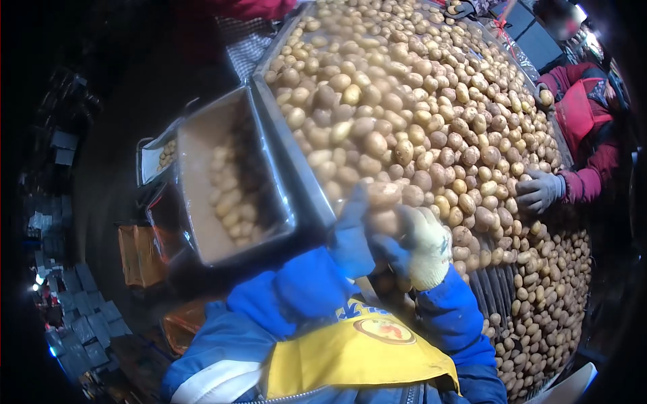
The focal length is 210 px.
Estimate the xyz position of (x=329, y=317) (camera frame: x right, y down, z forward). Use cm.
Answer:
(-0.3, 17.5, 27.8)

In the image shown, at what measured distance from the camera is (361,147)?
1.382 ft

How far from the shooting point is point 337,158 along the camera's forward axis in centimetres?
43.5

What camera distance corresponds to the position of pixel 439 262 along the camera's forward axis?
0.255 metres

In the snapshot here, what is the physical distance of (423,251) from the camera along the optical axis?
0.253 metres

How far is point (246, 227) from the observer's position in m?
0.583

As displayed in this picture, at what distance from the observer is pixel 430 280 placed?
9.98 inches

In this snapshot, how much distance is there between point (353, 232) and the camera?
10.98 inches

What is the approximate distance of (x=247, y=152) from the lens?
64.8 cm

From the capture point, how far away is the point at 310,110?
443 millimetres

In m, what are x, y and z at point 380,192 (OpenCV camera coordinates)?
(0.068, -0.012, 0.281)

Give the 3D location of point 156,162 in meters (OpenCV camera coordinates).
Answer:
(-0.741, -0.162, 0.636)
